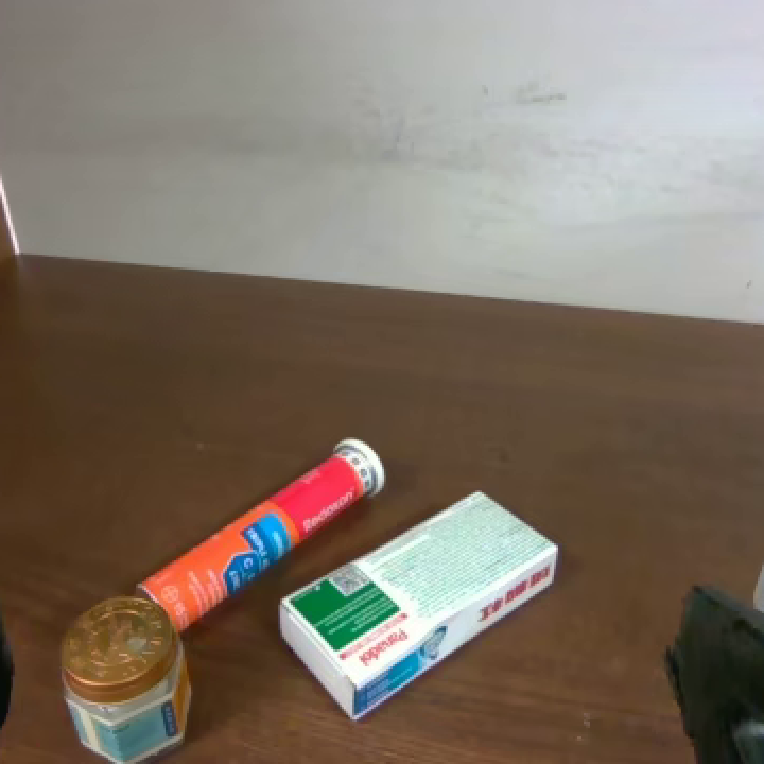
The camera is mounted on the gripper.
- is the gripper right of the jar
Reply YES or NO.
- YES
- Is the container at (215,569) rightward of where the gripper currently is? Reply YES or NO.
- NO
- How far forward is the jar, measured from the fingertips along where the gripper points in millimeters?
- 91 millimeters
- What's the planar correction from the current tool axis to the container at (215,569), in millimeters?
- left 59 millimeters, down 137 millimeters
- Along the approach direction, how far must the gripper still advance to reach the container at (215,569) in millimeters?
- 168 millimeters
